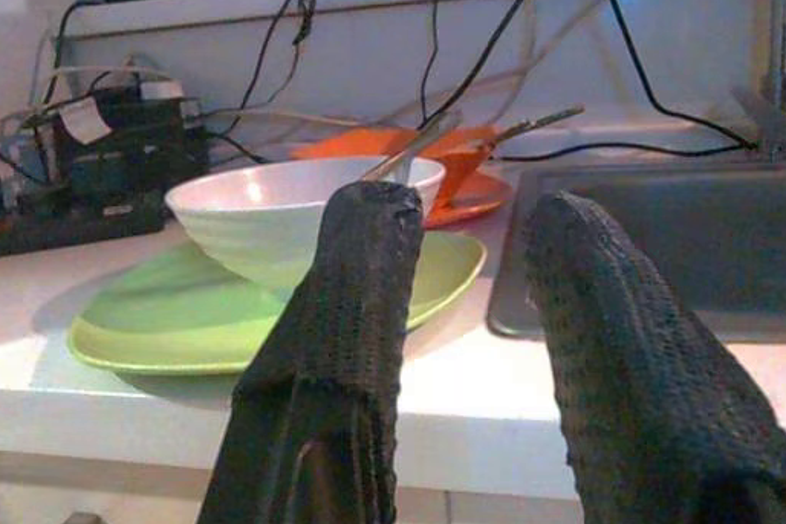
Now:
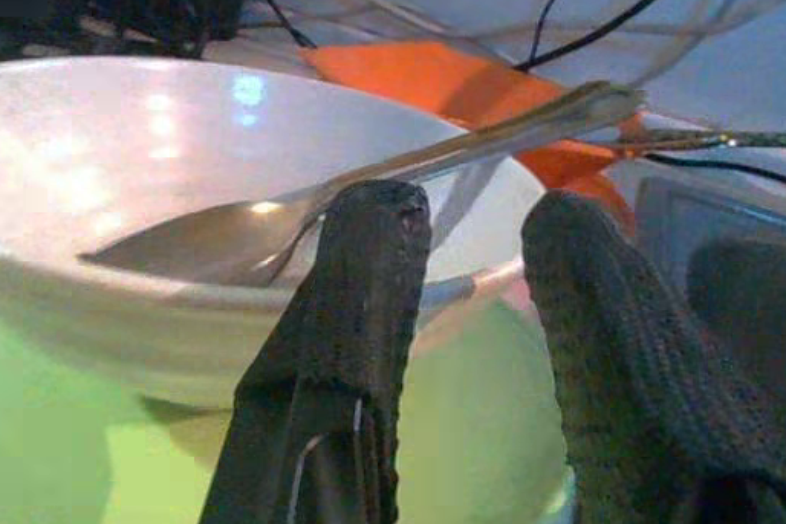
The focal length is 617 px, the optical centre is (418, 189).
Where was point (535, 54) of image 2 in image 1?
[426, 115]
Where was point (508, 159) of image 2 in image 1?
[414, 157]
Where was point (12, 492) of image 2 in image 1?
[255, 330]
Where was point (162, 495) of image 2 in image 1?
hidden
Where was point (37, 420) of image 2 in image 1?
[247, 316]
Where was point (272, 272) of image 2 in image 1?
hidden
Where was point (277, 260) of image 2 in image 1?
hidden
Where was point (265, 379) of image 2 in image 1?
on the gripper
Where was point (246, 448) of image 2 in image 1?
on the gripper
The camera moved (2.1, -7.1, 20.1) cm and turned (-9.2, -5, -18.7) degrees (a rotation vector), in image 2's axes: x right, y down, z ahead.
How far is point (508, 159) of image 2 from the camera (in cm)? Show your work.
In image 1: (414, 157)
Lens distortion: small
Without the rotation = (414, 157) rotated by (9.2, 5, 18.7) degrees = (495, 67)
Shift in y = 67 - 159 = -92 px
Pixels from centre = 67 - 189 = -122 px
Depth = (focal length · move down - pixels from centre · move ahead) / shift = (617 · (-7.1) - (-122) · 20.1) / (-92) = (-4380.7 - (-2452.2)) / (-92) = -1928.5 / (-92) = 21.0 cm
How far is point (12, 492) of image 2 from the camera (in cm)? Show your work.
In image 1: (255, 330)
Lens distortion: small
Without the rotation = (255, 330) rotated by (9.2, 5, 18.7) degrees = (294, 180)
Shift in y = 180 - 492 = -312 px
Pixels from centre = 180 - 189 = -9 px
Depth = (focal length · move down - pixels from centre · move ahead) / shift = (617 · (-7.1) - (-9) · 20.1) / (-312) = (-4380.7 - (-180.9)) / (-312) = -4199.8 / (-312) = 13.5 cm
